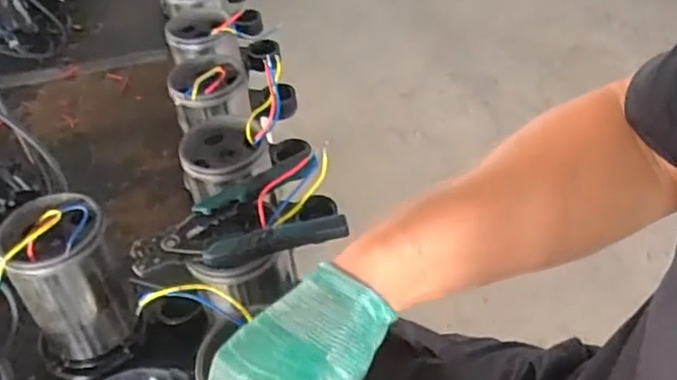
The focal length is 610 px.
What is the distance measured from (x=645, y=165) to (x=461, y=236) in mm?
132

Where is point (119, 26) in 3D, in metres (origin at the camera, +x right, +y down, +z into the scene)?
(-0.429, -0.324, 1.193)

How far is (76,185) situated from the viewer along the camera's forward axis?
0.874m

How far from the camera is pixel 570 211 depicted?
39.3cm

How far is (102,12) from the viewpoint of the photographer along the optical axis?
1.197m

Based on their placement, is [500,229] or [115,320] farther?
[115,320]

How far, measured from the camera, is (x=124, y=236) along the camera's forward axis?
798 mm

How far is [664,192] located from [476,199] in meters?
0.128

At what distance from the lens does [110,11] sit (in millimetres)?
1206

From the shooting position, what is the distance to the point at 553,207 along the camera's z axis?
0.391 m

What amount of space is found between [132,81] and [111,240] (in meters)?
0.356

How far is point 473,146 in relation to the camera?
6.774ft

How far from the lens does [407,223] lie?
38.1 centimetres

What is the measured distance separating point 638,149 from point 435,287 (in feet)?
0.525

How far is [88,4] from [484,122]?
1.414 meters

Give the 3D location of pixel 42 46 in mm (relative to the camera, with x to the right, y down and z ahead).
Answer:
(-529, -260, 1097)

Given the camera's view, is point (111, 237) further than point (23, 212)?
Yes

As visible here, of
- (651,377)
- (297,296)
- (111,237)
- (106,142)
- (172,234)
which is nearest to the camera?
(651,377)

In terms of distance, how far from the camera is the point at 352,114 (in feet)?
6.955

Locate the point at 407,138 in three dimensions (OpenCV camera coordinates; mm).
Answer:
(243, -185, 2087)

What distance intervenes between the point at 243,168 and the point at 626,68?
6.712 ft

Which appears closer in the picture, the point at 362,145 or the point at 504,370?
the point at 504,370

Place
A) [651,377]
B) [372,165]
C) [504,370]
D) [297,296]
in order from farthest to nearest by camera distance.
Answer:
1. [372,165]
2. [504,370]
3. [297,296]
4. [651,377]
